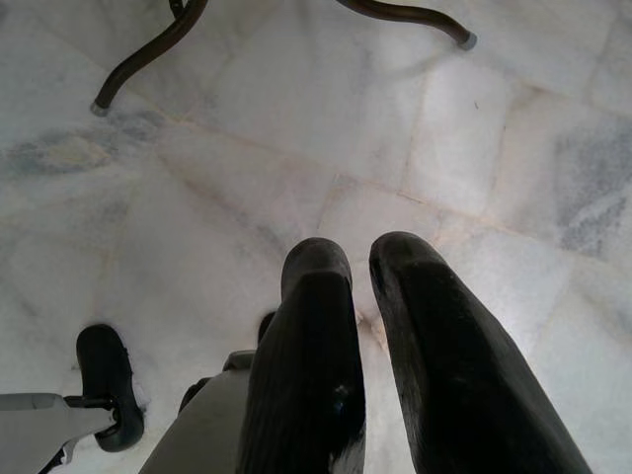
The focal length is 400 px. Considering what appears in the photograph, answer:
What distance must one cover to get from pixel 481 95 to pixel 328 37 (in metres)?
0.275

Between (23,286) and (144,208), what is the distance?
231mm

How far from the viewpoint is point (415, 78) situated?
2.182 feet

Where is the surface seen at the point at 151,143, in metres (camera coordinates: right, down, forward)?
(-0.270, -0.148, 0.654)

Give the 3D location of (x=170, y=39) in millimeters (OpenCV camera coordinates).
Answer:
(-194, -259, 531)

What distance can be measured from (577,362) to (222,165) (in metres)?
0.665

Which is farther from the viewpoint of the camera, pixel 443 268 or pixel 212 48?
pixel 212 48

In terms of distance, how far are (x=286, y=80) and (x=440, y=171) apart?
0.297 m

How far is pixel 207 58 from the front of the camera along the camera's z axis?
2.172 feet

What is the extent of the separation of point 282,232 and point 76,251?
0.336 meters

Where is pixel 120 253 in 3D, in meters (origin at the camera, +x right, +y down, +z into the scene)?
(-0.315, 0.032, 0.643)

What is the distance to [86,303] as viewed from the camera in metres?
0.638

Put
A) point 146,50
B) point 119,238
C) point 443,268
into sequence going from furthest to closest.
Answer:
point 119,238
point 146,50
point 443,268

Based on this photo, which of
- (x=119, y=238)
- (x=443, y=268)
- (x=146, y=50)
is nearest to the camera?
(x=443, y=268)

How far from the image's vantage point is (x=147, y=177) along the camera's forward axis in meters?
0.651

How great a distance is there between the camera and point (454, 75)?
0.666m

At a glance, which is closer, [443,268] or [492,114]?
[443,268]

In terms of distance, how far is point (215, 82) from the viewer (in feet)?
2.166

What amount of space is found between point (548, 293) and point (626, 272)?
0.136m

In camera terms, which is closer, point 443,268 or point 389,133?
point 443,268

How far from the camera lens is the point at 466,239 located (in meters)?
0.654

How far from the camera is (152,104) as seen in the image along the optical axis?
0.658 m

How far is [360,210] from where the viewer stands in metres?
0.652
